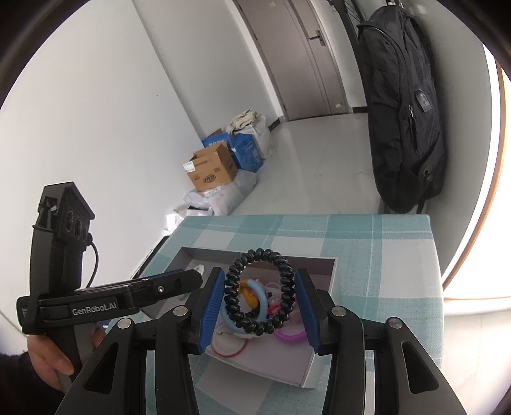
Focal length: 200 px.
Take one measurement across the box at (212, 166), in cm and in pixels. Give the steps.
Real span ≈ 29.2 cm
Opposite edges: (189, 177), (232, 158)
Span in pixels = sqrt((232 - 189)^2 + (177 - 158)^2) = 47 px
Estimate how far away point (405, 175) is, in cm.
29.4
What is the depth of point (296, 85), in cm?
191.2
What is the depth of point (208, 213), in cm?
110.7
